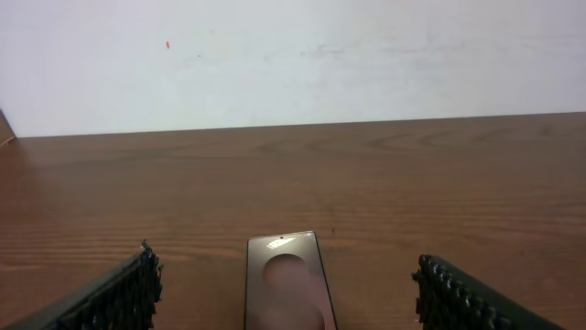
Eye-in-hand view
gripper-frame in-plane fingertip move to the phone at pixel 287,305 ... left: 0.006 m / down: 0.161 m
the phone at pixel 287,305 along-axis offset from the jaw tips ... 0.115 m
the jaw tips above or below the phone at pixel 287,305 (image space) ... above
